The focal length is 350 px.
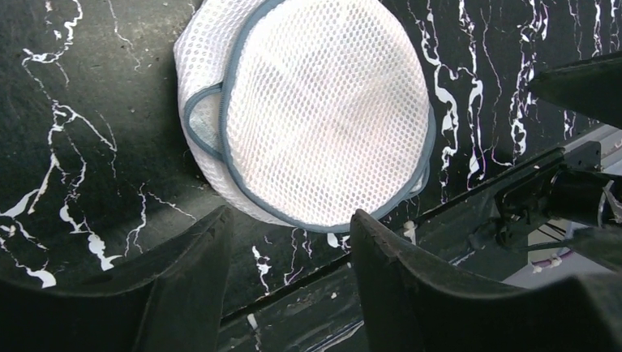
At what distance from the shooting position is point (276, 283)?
281 mm

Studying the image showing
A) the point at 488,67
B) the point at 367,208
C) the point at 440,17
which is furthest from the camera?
the point at 488,67

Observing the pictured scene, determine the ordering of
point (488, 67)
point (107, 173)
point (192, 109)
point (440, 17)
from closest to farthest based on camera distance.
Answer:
point (192, 109) < point (107, 173) < point (440, 17) < point (488, 67)

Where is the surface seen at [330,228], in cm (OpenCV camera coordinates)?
(1.3, 3.5, 23.5)

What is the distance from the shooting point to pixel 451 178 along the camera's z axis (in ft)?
1.17

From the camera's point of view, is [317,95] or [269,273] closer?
[317,95]

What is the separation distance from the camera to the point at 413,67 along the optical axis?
10.03 inches

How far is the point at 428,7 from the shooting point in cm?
30.4

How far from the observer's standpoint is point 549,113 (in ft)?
1.37

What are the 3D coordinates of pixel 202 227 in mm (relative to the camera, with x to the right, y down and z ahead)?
(-36, 17, 115)

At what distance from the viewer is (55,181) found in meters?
0.20

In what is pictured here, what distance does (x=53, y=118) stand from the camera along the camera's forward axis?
0.623 feet

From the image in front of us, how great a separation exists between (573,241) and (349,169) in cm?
13.9

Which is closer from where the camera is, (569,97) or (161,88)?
(569,97)

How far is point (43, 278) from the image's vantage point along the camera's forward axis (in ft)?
0.66

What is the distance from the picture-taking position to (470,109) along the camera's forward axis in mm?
352

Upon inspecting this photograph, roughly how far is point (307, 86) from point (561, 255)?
1.484 feet

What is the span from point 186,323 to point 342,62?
0.641ft

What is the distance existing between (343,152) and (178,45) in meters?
0.13

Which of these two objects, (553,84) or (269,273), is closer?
(553,84)

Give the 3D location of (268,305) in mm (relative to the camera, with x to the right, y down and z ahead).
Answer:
(-35, 105, 284)

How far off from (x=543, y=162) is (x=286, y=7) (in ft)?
1.26

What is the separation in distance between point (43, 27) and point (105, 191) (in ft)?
0.31
